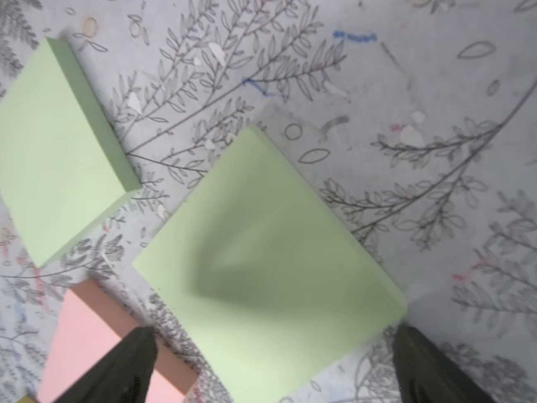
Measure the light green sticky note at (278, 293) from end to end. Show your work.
True size ≈ 8.0 cm
Edge pixels: (198, 185), (330, 364)
Size in the image = √((330 − 198)² + (364 − 185)²) = 222 px
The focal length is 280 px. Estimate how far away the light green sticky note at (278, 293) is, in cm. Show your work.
Distance = focal length × true size / size in the image = 280 × 8.0 / 222 = 10.1 cm
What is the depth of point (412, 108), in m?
0.089
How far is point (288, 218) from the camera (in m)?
0.100
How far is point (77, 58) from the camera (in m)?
0.133
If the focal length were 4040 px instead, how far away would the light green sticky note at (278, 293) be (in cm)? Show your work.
Distance = focal length × true size / size in the image = 4040 × 8.0 / 222 = 145.6 cm
